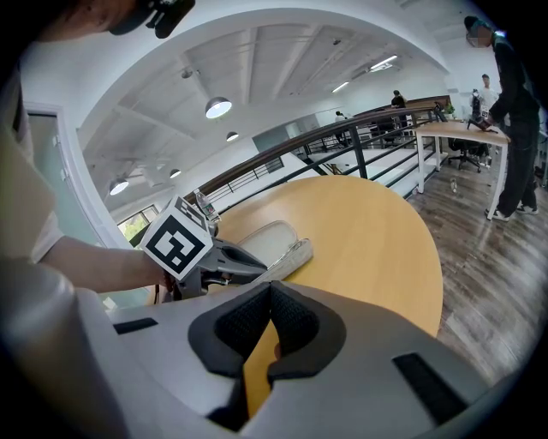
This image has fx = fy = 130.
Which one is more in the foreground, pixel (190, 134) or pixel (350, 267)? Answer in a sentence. In this photo, of pixel (190, 134) and pixel (350, 267), the one closer to the camera is pixel (350, 267).
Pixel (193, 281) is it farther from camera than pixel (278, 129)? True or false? false
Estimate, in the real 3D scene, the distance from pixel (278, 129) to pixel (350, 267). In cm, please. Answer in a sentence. The direct distance between pixel (278, 129) and pixel (350, 267) works out to 651 centimeters.
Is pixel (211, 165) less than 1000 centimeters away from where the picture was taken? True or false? true
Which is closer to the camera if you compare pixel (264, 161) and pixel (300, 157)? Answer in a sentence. Comparing pixel (264, 161) with pixel (300, 157), the nearer to the camera is pixel (264, 161).
